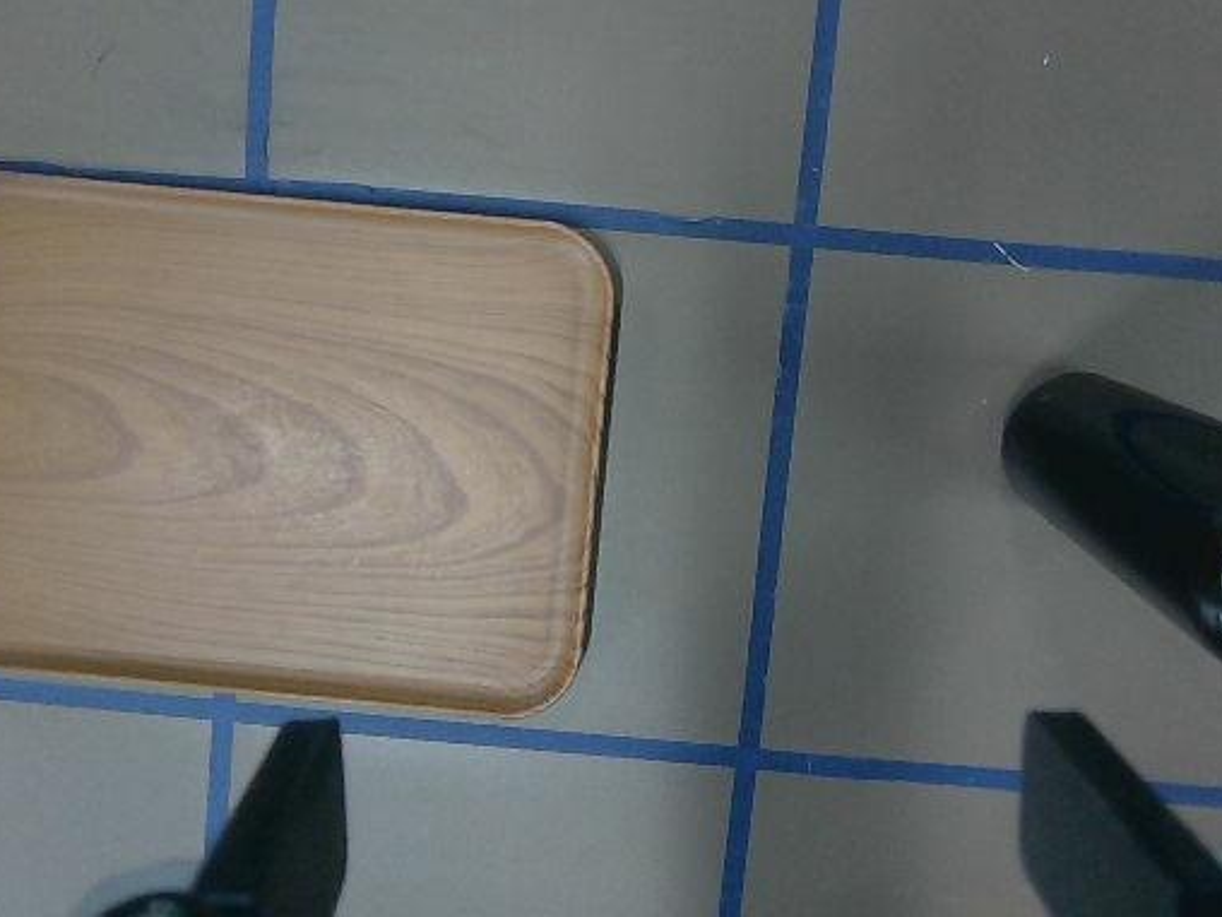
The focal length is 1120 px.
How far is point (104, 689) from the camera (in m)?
0.52
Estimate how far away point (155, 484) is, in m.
0.51
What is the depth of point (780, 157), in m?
0.49
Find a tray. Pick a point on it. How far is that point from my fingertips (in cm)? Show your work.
Where the fingertips would meet: pixel (675, 744), depth ≈ 16.0 cm
Tray: pixel (236, 441), depth ≈ 50.3 cm
Ahead = object depth - fingertip depth = 50.3 - 16.0 = 34.3 cm
Right of the fingertips ≈ -17.1 cm
Down from the fingertips ≈ -1.3 cm
Total distance = sqrt(ahead^2 + right^2 + down^2) = sqrt(34.3^2 + (-17.1)^2 + (-1.3)^2) = 38.3 cm
